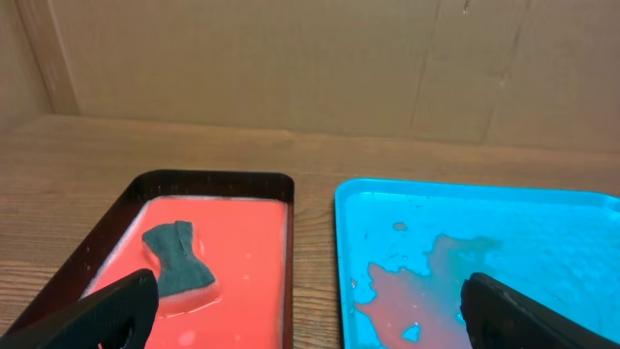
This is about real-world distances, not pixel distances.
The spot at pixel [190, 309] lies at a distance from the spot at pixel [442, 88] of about 53.2 cm.
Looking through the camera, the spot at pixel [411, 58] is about 54.8 cm away.
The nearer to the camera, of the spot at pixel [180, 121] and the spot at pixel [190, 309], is the spot at pixel [190, 309].
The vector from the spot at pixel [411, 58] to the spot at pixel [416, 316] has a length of 43.5 cm.
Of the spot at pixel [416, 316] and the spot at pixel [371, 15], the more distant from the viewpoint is the spot at pixel [371, 15].
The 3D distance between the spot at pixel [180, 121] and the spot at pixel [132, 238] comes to 35.8 cm.
